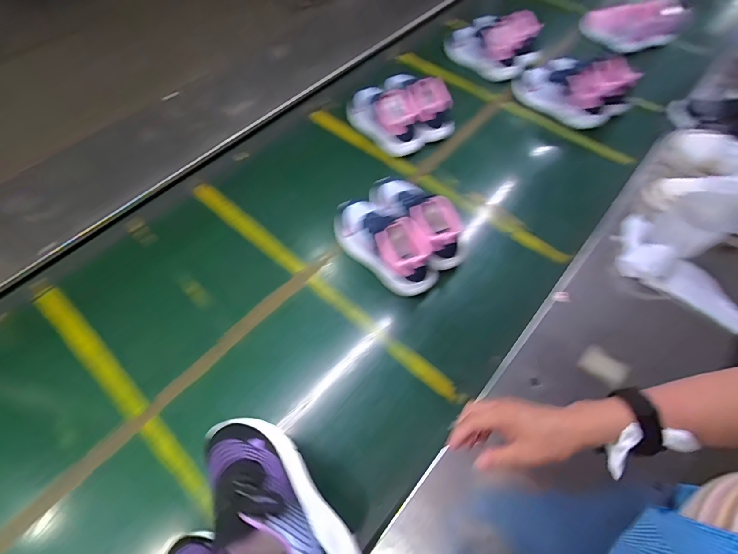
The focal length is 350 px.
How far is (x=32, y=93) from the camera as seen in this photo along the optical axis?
1.659 m

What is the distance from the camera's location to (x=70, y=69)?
5.536ft

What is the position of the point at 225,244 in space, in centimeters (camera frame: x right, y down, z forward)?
(-29.1, -6.7, 71.9)

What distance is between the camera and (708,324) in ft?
1.955

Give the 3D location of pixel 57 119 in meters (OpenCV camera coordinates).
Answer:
(-1.529, -0.773, 1.733)

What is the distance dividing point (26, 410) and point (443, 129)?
3.713 ft

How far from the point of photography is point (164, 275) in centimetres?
67.5

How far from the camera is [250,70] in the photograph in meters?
0.994

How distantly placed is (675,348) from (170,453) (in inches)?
32.42

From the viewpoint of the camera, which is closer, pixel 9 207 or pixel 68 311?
pixel 68 311

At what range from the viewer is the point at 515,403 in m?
0.379

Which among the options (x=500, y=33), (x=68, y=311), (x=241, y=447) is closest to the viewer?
(x=241, y=447)

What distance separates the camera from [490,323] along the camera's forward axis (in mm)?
655

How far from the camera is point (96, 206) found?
735 millimetres

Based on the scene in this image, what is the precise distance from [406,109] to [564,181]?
1.900ft

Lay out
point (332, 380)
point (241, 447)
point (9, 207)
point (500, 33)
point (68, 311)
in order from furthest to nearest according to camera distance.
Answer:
point (500, 33) → point (9, 207) → point (68, 311) → point (332, 380) → point (241, 447)

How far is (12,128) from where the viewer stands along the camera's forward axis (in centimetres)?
166.1

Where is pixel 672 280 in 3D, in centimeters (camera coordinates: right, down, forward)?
(53.0, 0.6, 61.7)

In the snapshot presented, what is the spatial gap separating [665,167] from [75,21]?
2411mm

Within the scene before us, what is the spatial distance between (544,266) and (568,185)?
552 mm

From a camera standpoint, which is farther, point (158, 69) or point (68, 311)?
point (158, 69)

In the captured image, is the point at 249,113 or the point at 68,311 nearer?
the point at 68,311

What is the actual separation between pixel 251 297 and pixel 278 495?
40.2cm
